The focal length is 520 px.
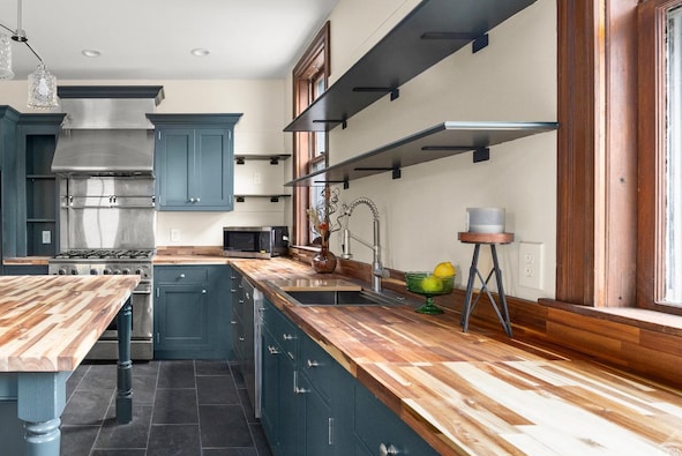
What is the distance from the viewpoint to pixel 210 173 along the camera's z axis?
4.98m

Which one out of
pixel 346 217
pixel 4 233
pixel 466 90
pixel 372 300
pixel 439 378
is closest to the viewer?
pixel 439 378

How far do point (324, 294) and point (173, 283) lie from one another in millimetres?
2324

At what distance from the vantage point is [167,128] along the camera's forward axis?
193 inches

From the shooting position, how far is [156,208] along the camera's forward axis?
16.1ft

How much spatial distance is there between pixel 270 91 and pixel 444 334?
4.30 m

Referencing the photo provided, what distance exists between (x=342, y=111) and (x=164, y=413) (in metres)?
2.20

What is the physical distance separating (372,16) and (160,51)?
2302mm

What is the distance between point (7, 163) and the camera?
467 cm

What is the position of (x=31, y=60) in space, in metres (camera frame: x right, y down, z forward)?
(-2.76, -1.49, 4.57)

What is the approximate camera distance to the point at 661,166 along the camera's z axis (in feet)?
4.24

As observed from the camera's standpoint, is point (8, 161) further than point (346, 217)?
Yes

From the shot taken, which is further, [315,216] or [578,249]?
[315,216]

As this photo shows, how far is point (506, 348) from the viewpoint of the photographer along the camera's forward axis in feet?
4.58

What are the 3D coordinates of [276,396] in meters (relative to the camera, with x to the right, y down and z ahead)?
(-0.31, 0.81, 2.47)

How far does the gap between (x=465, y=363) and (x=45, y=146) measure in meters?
5.28

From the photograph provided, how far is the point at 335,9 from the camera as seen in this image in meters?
3.57

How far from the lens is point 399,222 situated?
2612mm

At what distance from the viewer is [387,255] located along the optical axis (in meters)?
2.81

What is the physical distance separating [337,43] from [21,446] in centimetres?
299

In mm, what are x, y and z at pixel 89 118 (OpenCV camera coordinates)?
(-2373, -1034, 4842)

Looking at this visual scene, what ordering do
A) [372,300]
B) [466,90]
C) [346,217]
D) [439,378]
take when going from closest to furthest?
[439,378], [466,90], [372,300], [346,217]

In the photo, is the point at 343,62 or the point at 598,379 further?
the point at 343,62
